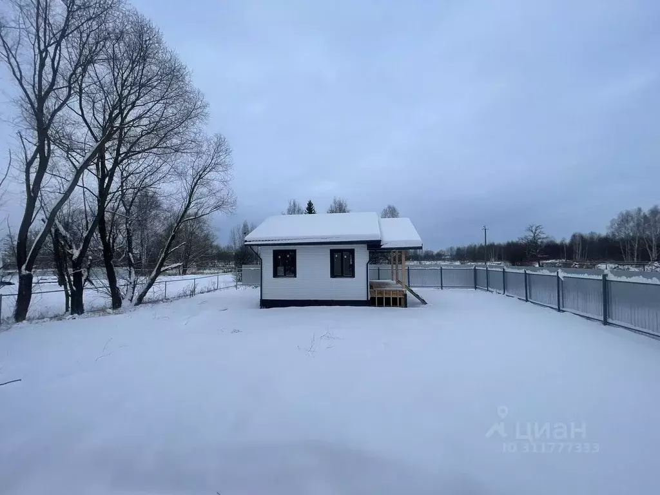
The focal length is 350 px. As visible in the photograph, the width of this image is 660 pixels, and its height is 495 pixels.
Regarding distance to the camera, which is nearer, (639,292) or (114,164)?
(639,292)

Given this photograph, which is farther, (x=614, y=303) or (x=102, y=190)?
(x=102, y=190)

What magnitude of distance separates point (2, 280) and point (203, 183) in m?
9.20

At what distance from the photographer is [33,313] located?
13148 mm

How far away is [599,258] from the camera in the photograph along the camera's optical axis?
219ft

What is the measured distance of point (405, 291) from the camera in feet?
44.8

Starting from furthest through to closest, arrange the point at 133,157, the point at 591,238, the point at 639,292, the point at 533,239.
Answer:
the point at 591,238 > the point at 533,239 > the point at 133,157 > the point at 639,292

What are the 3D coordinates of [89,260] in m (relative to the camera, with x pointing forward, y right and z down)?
(15.51, -10.80, 0.56)

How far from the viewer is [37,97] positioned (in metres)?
11.6

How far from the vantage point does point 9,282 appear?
34.6ft

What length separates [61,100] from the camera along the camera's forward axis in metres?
12.6

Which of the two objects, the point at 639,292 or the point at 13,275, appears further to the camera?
the point at 13,275

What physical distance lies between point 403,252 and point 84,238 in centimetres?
1283

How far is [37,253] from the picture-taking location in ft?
38.5

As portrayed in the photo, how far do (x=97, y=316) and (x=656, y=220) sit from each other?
77.9 meters

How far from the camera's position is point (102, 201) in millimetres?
14297

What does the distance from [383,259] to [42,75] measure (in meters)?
30.9

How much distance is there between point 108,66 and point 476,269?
67.7 feet

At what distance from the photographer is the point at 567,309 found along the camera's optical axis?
414 inches

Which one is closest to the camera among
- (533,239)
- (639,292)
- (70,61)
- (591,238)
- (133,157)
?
(639,292)

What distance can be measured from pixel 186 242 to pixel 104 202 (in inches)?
173

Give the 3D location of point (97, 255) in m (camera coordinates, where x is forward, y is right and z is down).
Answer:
(16.14, -10.88, 0.38)

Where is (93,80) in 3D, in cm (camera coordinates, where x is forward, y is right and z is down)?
(1355, -927, -654)
